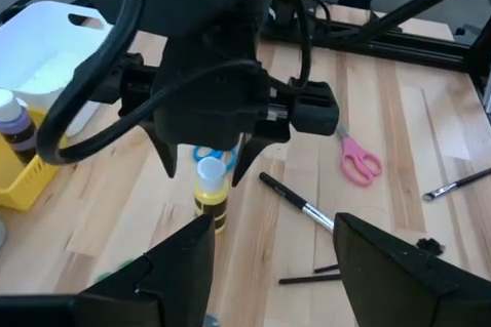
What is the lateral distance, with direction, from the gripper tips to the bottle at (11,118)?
From here, 0.25 meters left.

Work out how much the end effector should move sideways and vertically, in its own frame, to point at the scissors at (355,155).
Move 0.13 meters right and 0.08 meters down.

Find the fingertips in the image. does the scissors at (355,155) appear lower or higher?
The scissors at (355,155) is higher in the image.

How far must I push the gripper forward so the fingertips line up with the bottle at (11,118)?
The bottle at (11,118) is 0.24 meters ahead.

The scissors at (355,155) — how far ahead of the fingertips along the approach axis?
0.34 meters along the approach axis.

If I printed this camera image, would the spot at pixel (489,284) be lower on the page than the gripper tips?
Yes.

